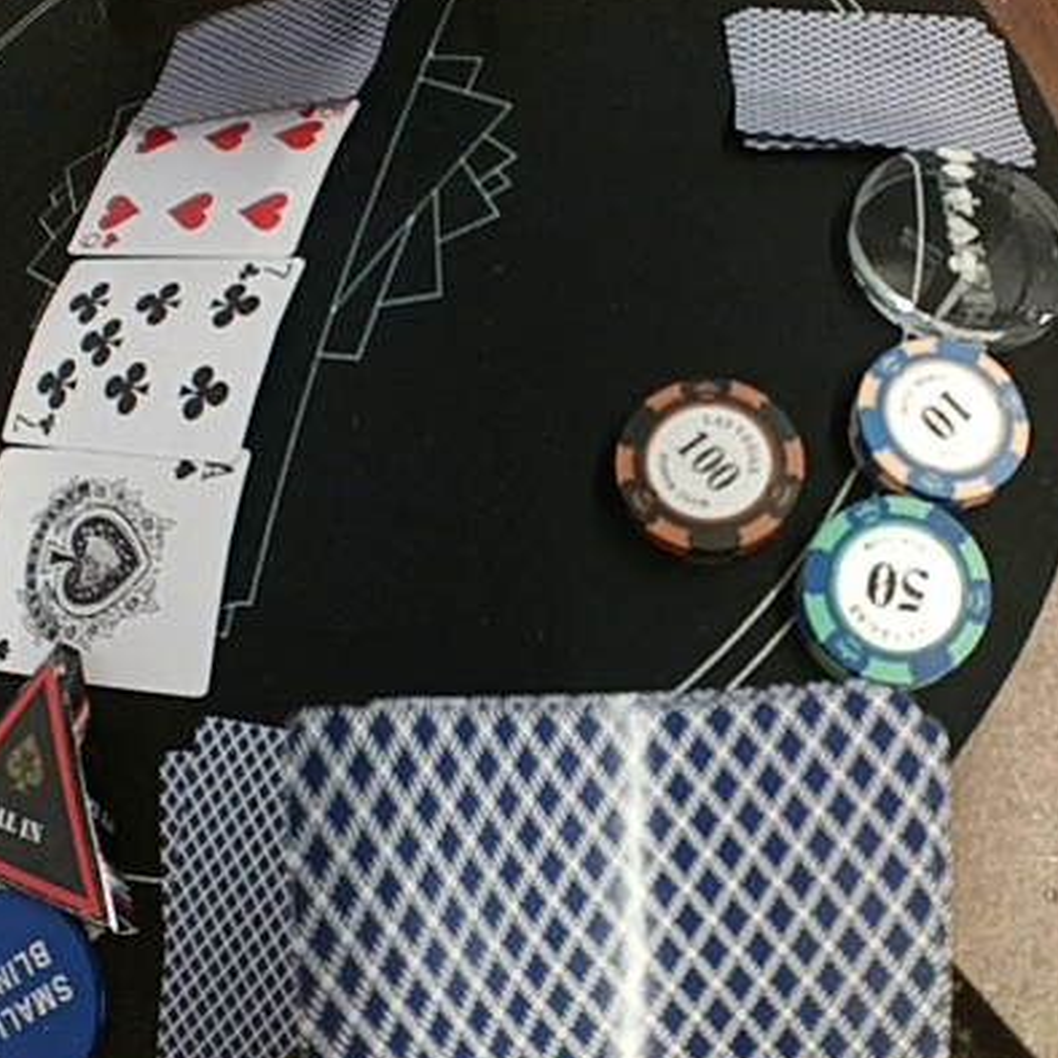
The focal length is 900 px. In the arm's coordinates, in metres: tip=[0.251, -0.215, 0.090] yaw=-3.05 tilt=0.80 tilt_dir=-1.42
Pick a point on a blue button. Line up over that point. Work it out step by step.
Blue button: pixel (28, 981)
Where the gripper would land: (661, 992)
Offset right in the image ~ -0.153 m
Offset up in the image ~ -0.027 m
Image right, in the arm's axes = (cos(yaw), sin(yaw)) = (cos(-3.05), sin(-3.05)) = (-0.996, -0.091)
Image up, in the arm's axes = (-sin(yaw), cos(yaw)) = (0.091, -0.996)
Move = offset right * image right + offset up * image up = -0.153 * (-0.996, -0.091) + (-0.027) * (0.091, -0.996) = (0.150, 0.041) m
Target = tip + move = (0.251, -0.215) + (0.150, 0.041) = (0.401, -0.174) m
Distance to move = sqrt(0.150**2 + 0.041**2) = 0.156 m
Already lined up (within 0.02 m)? 0.156 >= 0.02, so no
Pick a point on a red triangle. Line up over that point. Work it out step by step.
Red triangle: pixel (41, 704)
Where the gripper would land: (661, 992)
Offset right in the image ~ -0.148 m
Offset up in the image ~ 0.040 m
Image right, in the arm's axes = (cos(yaw), sin(yaw)) = (cos(-3.05), sin(-3.05)) = (-0.996, -0.091)
Image up, in the arm's axes = (-sin(yaw), cos(yaw)) = (0.091, -0.996)
Move = offset right * image right + offset up * image up = -0.148 * (-0.996, -0.091) + 0.040 * (0.091, -0.996) = (0.151, -0.026) m
Target = tip + move = (0.251, -0.215) + (0.151, -0.026) = (0.402, -0.241) m
Distance to move = sqrt(0.151**2 + (-0.026)**2) = 0.153 m
Already lined up (within 0.02 m)? 0.153 >= 0.02, so no
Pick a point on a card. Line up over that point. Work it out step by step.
Card: pixel (100, 551)
Where the gripper would land: (661, 992)
Offset right in the image ~ -0.145 m
Offset up in the image ~ 0.081 m
Image right, in the arm's axes = (cos(yaw), sin(yaw)) = (cos(-3.05), sin(-3.05)) = (-0.996, -0.091)
Image up, in the arm's axes = (-sin(yaw), cos(yaw)) = (0.091, -0.996)
Move = offset right * image right + offset up * image up = -0.145 * (-0.996, -0.091) + 0.081 * (0.091, -0.996) = (0.152, -0.067) m
Target = tip + move = (0.251, -0.215) + (0.152, -0.067) = (0.403, -0.282) m
Distance to move = sqrt(0.152**2 + (-0.067)**2) = 0.166 m
Already lined up (within 0.02 m)? 0.166 >= 0.02, so no
